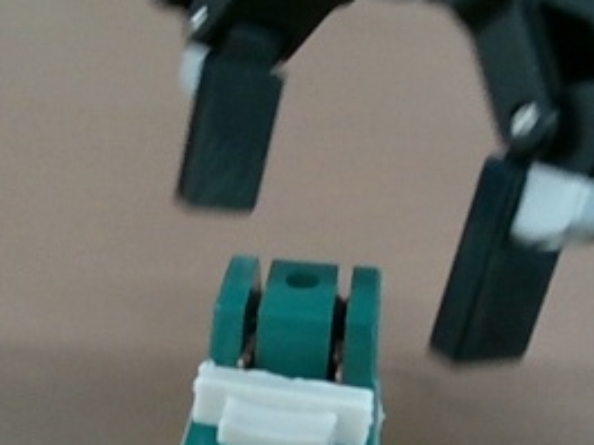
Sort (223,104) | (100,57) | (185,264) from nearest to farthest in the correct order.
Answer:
1. (223,104)
2. (185,264)
3. (100,57)

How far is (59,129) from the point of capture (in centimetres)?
43.7

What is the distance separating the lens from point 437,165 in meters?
0.418

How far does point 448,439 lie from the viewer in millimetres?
241

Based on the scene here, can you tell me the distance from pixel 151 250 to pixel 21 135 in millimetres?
133

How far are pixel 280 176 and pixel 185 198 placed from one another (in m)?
0.182

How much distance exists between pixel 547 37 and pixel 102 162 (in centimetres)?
28.2

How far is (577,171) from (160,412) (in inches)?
5.86

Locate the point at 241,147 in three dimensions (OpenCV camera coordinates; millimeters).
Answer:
(-13, -18, 220)

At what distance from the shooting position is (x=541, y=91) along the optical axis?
0.146 metres

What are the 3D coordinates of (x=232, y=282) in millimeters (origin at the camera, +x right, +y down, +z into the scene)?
(-16, 16, 225)

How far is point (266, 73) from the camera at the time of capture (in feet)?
0.719

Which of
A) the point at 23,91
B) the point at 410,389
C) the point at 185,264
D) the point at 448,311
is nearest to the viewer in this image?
the point at 448,311

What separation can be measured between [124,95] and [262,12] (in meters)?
0.288

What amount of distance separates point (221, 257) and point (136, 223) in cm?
4.4

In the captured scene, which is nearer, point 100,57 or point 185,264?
point 185,264

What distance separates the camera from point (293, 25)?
0.215 metres

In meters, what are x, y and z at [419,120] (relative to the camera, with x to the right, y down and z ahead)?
(0.066, -0.054, 0.473)

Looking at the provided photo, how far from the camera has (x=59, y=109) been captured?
1.517 ft

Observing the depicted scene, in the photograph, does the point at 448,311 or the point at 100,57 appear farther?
the point at 100,57

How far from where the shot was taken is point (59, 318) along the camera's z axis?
0.950 ft

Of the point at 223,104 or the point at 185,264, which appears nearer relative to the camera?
the point at 223,104

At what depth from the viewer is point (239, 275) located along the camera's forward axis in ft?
0.746
